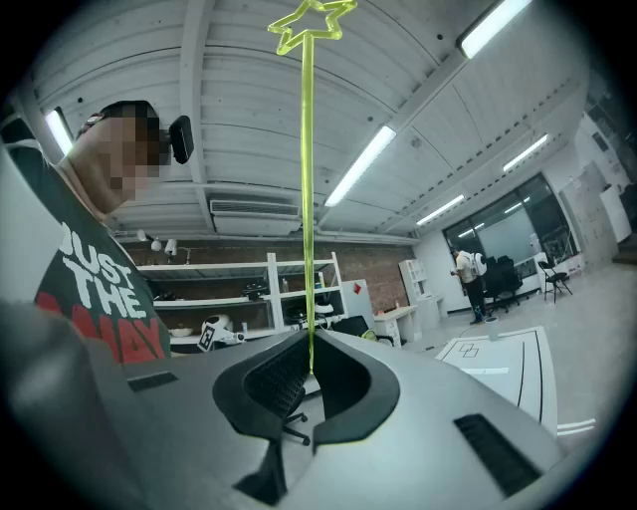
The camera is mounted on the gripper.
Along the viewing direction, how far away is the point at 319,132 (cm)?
137.4 cm.
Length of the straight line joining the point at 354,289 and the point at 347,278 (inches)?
32.0 in.
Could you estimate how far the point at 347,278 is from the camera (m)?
3.230 m.
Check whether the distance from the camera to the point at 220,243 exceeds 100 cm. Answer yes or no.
Yes.
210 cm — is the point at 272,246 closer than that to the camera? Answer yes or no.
No.
